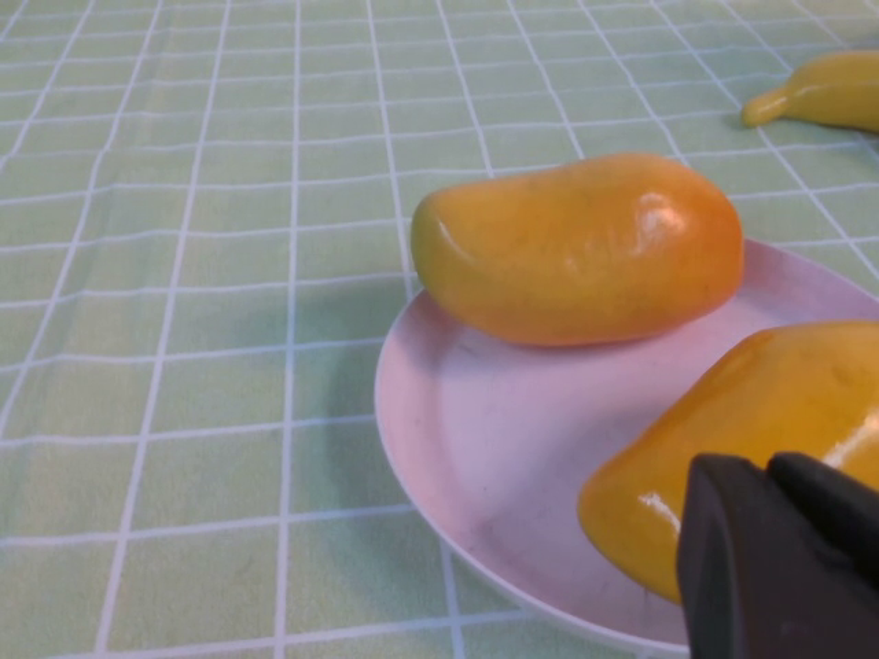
With only the camera's flash as light, would the mango @ [618, 246] receive more flash light than the banana @ [831, 89]? Yes.
If the camera focused exactly on the banana @ [831, 89], would the mango @ [618, 246] be blurred because it lies behind the focus or in front of the focus? In front of the focus.
To slide the banana @ [831, 89] to the horizontal centre of the photo, which way should it move, left or right? Left.
